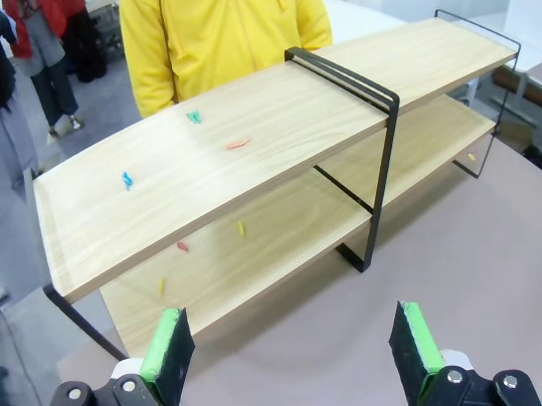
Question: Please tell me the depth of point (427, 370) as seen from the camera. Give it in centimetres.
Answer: 9.2 cm.

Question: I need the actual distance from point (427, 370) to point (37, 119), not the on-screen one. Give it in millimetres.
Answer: 3869 mm.

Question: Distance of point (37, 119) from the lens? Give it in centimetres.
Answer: 303.2 cm.

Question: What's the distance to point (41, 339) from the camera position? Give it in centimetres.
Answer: 149.7 cm.

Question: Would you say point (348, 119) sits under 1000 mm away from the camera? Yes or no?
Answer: Yes.

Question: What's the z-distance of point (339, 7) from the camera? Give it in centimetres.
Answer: 166.2 cm.

